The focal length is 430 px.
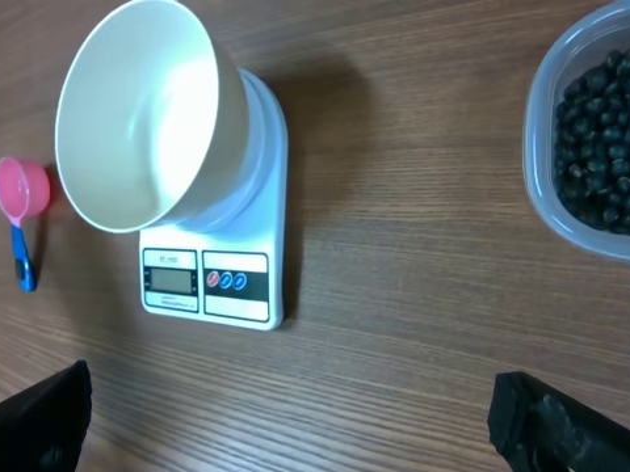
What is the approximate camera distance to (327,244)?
33.4 centimetres

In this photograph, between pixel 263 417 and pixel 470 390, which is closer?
pixel 470 390

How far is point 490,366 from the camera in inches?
10.92

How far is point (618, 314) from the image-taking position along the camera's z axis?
24.9cm

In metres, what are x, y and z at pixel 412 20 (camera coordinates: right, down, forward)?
(0.071, -0.158, 0.313)

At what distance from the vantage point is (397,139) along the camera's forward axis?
313 millimetres

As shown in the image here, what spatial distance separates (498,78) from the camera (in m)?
0.285

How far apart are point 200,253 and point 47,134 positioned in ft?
1.045

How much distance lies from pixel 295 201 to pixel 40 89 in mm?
418

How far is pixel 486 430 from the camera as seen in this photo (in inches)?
10.87

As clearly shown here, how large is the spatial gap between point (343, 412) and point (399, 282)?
10.8cm

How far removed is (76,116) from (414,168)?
27.2 cm

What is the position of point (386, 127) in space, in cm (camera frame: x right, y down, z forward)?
(5.3, -8.0, 31.7)

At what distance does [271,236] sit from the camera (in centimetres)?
33.0

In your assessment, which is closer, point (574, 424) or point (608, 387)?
point (574, 424)

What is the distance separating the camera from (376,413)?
12.20 inches

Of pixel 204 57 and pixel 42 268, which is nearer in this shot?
pixel 204 57

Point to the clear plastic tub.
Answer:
(545, 197)
